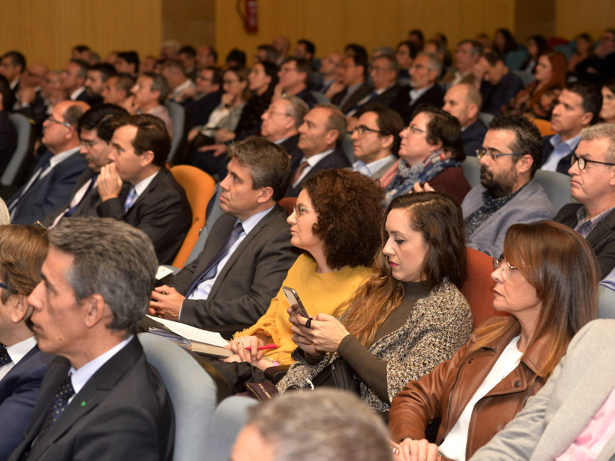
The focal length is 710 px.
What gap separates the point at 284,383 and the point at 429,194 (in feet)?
2.55

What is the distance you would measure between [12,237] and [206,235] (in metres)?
1.74

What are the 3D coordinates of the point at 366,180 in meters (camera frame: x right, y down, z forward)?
(0.22, -0.18, 2.64)

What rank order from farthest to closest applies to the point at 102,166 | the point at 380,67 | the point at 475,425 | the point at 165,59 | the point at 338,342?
the point at 165,59, the point at 380,67, the point at 102,166, the point at 338,342, the point at 475,425

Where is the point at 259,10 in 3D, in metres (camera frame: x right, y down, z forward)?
(-0.88, -3.98, 12.96)

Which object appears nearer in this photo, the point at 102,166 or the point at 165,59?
the point at 102,166

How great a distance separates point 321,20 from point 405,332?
38.6ft

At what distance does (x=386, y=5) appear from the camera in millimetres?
13011

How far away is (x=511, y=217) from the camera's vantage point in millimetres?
3205

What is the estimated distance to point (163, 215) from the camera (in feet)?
12.2

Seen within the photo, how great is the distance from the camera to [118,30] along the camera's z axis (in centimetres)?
1187

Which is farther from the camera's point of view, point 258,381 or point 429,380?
point 258,381

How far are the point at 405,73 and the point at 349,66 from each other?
1515mm

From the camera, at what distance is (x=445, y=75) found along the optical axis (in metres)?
9.23

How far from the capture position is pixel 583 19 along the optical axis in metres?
12.4

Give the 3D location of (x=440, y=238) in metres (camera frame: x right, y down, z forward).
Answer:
(0.41, 0.02, 2.21)

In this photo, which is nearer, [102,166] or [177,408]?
[177,408]

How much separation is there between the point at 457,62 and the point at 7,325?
8168 millimetres

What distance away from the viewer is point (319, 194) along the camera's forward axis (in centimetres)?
260

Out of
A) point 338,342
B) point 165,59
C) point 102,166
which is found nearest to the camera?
point 338,342

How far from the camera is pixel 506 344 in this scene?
1947 mm

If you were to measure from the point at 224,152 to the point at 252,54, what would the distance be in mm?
7201

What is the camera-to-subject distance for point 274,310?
2.80 m
